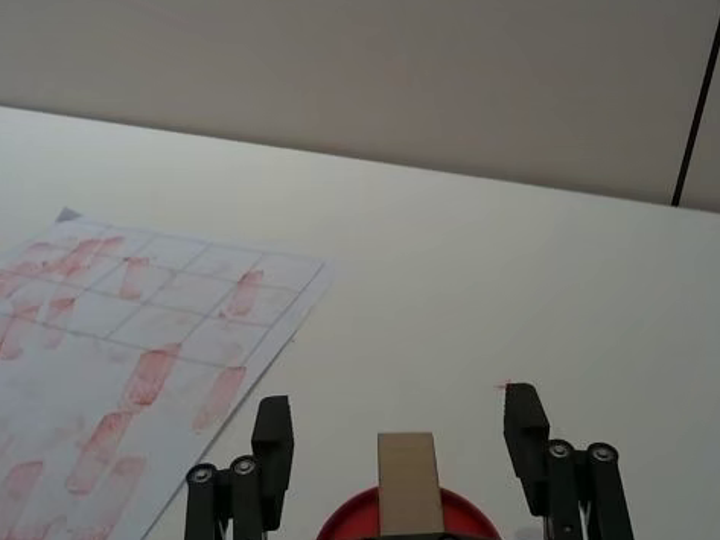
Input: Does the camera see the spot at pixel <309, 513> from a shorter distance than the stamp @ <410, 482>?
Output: no
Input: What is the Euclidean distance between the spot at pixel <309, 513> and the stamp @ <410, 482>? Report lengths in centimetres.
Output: Approximately 9cm.
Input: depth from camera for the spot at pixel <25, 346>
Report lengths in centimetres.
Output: 30cm.
